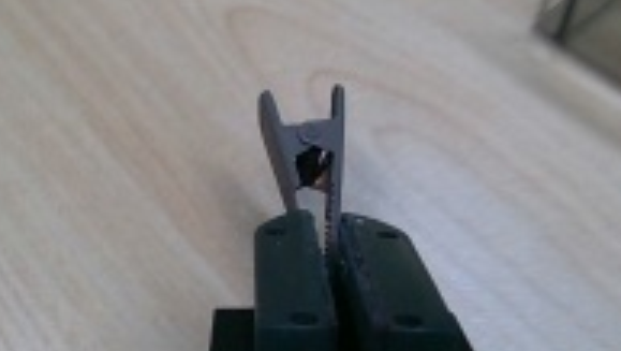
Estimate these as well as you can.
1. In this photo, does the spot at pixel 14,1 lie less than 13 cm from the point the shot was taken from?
nope
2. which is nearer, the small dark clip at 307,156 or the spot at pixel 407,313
spot at pixel 407,313
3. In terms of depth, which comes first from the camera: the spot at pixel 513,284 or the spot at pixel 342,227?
spot at pixel 342,227
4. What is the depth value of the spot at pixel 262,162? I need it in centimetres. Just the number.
14.3
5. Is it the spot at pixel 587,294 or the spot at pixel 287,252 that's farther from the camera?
spot at pixel 587,294
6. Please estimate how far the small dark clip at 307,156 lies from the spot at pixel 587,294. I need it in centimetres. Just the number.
5.5
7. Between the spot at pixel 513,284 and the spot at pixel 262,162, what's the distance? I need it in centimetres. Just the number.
5.4
